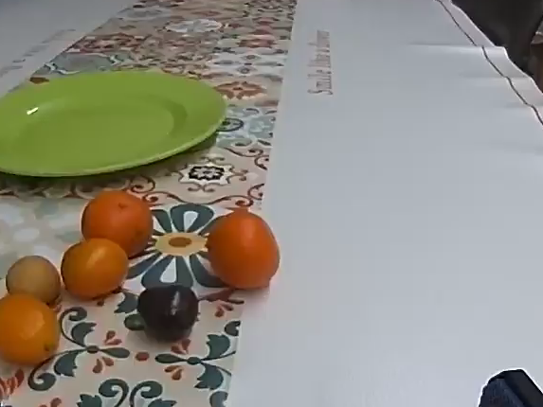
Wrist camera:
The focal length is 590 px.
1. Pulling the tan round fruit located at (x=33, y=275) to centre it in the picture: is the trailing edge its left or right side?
left
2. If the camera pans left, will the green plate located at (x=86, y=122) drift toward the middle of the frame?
yes
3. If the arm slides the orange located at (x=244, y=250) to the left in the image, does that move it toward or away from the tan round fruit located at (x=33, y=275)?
toward
